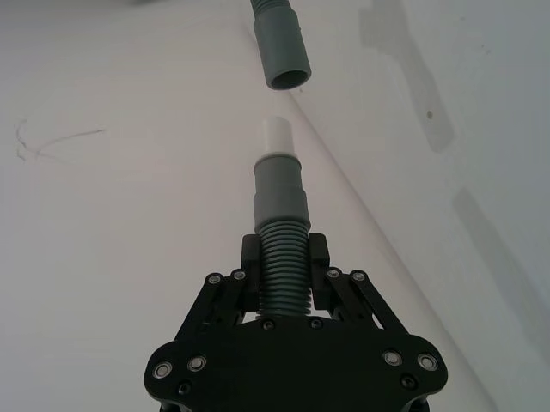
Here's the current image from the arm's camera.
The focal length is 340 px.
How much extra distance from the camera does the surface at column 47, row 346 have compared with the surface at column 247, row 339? 0.261 meters
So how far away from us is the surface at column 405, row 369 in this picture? 0.099 meters
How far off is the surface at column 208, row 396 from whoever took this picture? 0.093 meters
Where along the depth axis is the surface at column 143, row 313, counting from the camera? 0.386 meters
